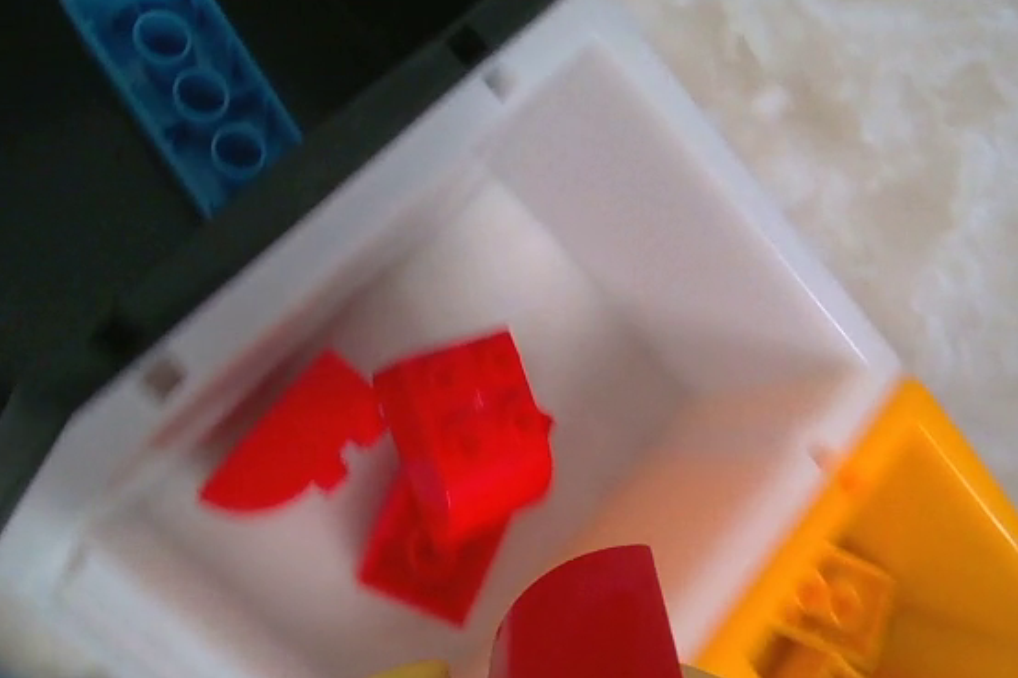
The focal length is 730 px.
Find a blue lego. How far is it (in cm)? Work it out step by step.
Position in the image: (166, 43)
Edge pixels: (130, 109), (238, 36)
Apparent size = sqrt((238 - 130)**2 + (109 - 36)**2) = 130 px
Real size ~ 3.3 cm
Depth = focal length * real size / apparent size = 730 * 3.3 / 130 = 18.5 cm
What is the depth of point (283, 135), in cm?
18.6
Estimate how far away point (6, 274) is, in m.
0.183
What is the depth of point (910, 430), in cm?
18.0
